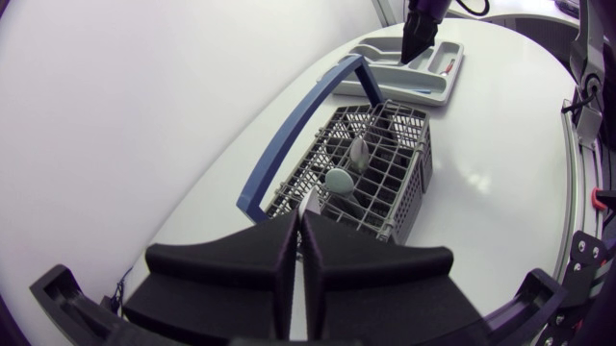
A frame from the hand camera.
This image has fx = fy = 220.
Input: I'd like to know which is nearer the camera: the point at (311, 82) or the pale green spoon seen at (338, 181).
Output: The pale green spoon seen at (338, 181)
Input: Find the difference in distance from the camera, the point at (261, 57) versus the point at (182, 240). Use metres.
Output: 0.220 metres
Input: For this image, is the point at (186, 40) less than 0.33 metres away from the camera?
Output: No
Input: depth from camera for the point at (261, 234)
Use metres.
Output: 0.067 metres
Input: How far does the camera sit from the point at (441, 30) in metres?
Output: 0.569 metres
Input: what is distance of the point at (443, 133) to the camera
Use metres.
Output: 0.336 metres
